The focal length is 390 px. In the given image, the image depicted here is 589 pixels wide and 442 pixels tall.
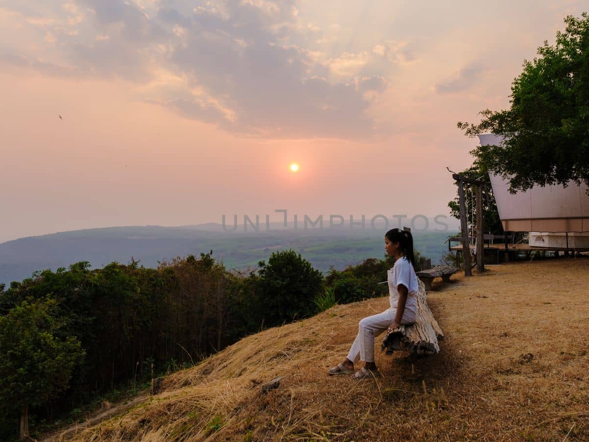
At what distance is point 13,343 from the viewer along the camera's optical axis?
13973 millimetres

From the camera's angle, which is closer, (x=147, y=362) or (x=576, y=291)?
(x=576, y=291)

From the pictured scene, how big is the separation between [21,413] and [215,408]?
551 inches

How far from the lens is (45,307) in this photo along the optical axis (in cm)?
1534

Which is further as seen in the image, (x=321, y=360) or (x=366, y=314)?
(x=366, y=314)

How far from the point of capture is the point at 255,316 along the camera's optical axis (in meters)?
18.3

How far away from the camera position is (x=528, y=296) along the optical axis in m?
7.69

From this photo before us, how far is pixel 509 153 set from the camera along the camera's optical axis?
12312 mm

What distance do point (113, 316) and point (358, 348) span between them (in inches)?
701

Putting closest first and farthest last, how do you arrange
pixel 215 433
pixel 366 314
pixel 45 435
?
pixel 215 433
pixel 366 314
pixel 45 435

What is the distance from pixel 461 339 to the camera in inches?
190

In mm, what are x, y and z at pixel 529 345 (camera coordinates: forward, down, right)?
(4166, 1430, 2687)

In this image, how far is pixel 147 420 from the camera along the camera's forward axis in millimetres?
4563

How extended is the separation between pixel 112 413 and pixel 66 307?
9.18 m

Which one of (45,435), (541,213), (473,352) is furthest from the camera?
(541,213)

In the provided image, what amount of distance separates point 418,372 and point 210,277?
19.8 m

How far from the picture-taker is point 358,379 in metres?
3.79

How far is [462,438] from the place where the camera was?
2724 millimetres

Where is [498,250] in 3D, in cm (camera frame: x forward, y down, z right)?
(1980, 161, 1100)

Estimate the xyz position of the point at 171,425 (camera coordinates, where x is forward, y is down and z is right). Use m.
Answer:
(4.25, 2.16, -1.29)

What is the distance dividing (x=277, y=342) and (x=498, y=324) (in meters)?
3.87

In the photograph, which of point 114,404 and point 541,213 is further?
point 541,213

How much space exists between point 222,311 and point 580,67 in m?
19.0
